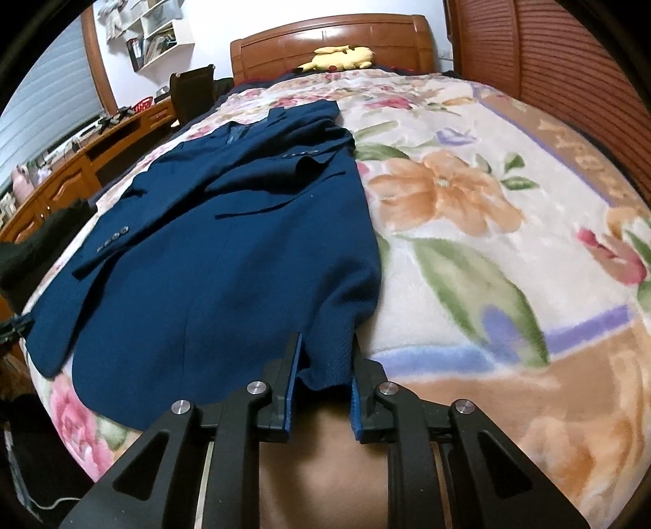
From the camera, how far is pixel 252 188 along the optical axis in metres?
0.244

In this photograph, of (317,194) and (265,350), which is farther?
(317,194)

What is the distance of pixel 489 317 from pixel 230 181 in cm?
26.7

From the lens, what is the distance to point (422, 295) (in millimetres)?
136

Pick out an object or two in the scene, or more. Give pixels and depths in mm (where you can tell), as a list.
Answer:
- desk (81, 171)
- jacket (228, 252): 181 mm
- blanket (488, 244): 161 mm

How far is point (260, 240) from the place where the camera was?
17.6cm

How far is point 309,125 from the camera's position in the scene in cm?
33.1

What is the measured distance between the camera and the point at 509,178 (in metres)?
0.222

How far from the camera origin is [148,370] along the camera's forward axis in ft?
0.404

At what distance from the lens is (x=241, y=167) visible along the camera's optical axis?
261 millimetres

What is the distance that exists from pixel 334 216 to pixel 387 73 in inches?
57.21

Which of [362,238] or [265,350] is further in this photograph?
[362,238]

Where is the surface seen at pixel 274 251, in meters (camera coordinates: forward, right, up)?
(0.167, -0.033, 0.017)

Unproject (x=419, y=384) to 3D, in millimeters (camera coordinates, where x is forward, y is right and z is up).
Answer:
(103, 44, -50)

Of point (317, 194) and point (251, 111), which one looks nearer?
point (317, 194)

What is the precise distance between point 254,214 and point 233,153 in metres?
0.147

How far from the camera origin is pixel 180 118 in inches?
41.70

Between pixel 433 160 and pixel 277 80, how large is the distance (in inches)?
61.44
